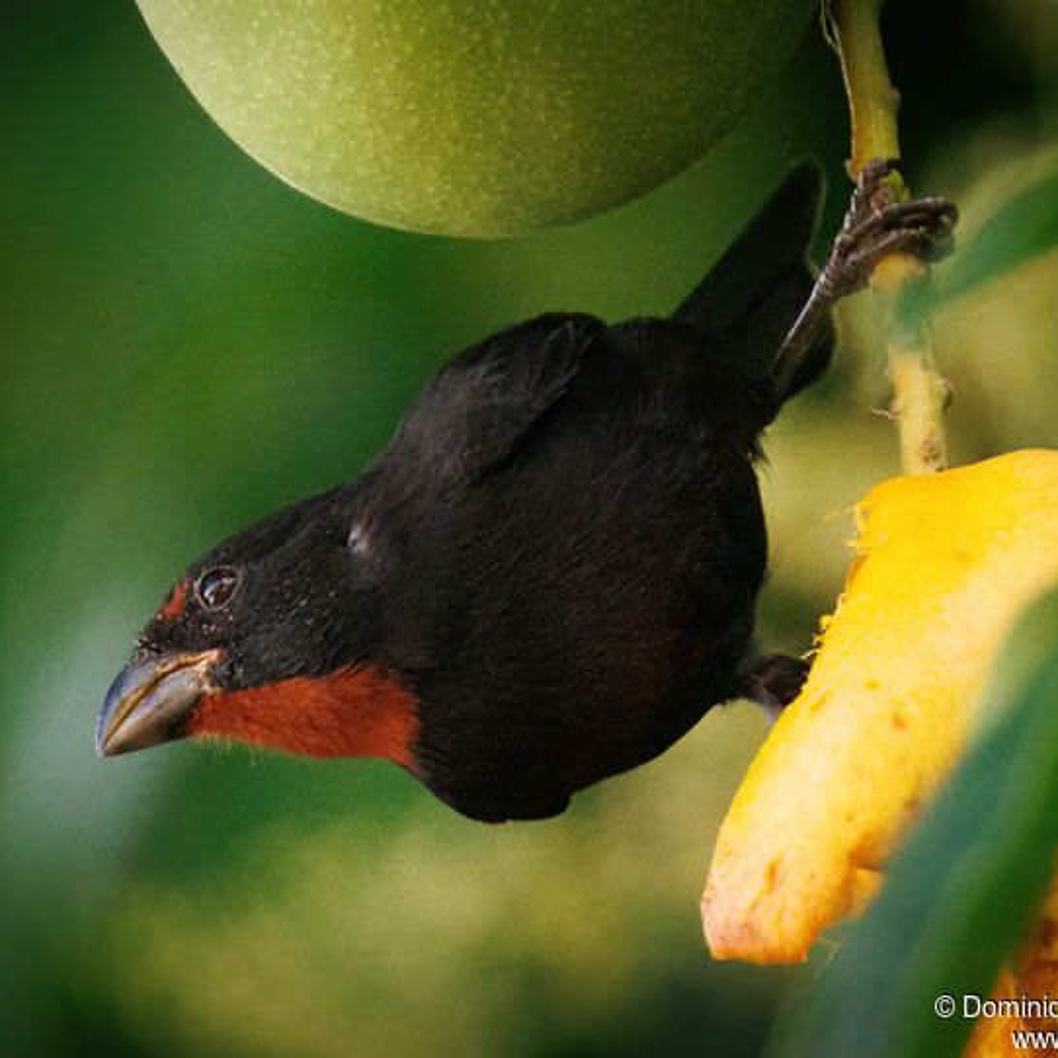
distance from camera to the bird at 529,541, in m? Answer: The depth is 0.252 m.
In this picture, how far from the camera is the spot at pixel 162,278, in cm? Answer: Maybe 28.7 cm.
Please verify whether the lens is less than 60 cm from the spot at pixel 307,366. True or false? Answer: true
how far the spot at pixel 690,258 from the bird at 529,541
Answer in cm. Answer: About 5.0 cm apart.
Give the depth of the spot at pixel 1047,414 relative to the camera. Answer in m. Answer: That's 0.242 m.
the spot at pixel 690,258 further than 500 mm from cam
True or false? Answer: false
